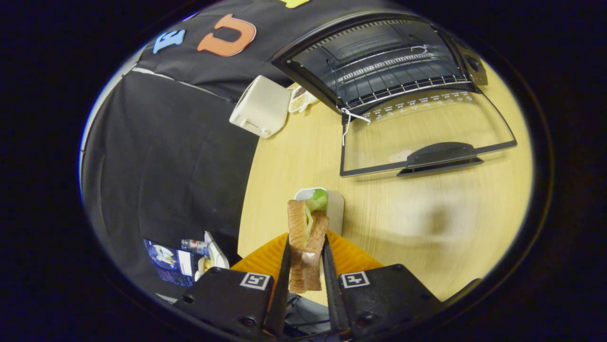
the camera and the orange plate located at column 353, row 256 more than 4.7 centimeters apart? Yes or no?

yes

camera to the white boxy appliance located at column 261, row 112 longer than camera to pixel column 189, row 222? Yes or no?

no

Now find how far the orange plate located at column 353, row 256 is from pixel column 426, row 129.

Just about 21.4 centimeters.

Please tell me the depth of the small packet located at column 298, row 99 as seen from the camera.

Around 41.6 centimeters.

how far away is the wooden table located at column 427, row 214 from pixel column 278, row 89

Close to 52.4 centimeters.

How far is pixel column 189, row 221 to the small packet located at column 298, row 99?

It comes to 85.3 centimeters.

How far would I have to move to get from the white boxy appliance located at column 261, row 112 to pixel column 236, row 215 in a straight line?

It comes to 70.0 centimeters.

